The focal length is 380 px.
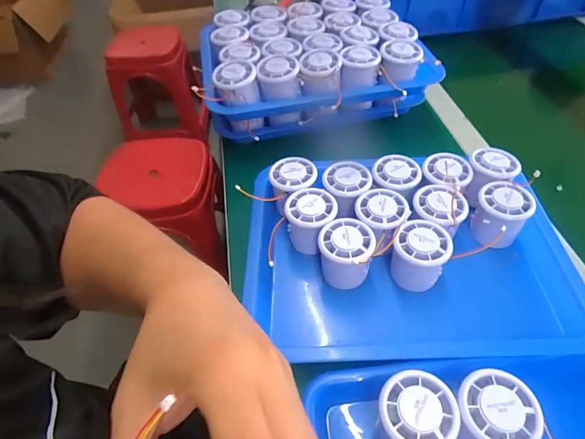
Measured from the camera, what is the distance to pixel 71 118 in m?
0.752

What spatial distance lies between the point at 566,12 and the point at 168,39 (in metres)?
1.405

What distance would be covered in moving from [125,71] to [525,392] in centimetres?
167.4

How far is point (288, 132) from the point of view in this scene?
57.5cm

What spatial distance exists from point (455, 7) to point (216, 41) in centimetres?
49.6

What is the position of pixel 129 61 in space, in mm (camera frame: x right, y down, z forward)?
(-615, -602, 1482)

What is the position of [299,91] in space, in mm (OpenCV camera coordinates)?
(10, -170, 507)

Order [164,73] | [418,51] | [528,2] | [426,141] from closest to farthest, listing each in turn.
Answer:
1. [418,51]
2. [426,141]
3. [528,2]
4. [164,73]

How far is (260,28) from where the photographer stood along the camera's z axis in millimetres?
579

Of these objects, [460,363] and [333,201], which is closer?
[460,363]

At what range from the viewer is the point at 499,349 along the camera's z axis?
32.4 cm

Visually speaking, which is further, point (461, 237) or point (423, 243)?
point (461, 237)

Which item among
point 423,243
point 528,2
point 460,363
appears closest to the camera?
point 460,363

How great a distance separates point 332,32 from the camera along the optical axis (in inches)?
22.04

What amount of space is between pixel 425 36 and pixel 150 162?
747mm

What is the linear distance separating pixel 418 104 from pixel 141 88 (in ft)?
4.602

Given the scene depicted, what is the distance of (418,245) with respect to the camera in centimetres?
36.9

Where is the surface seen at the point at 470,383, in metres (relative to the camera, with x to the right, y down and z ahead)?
(0.135, 0.125, 0.284)

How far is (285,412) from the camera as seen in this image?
170 millimetres

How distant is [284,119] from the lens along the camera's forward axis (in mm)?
560

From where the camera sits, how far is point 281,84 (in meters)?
0.499

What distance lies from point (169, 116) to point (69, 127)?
1346 millimetres

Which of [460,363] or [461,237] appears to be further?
[461,237]
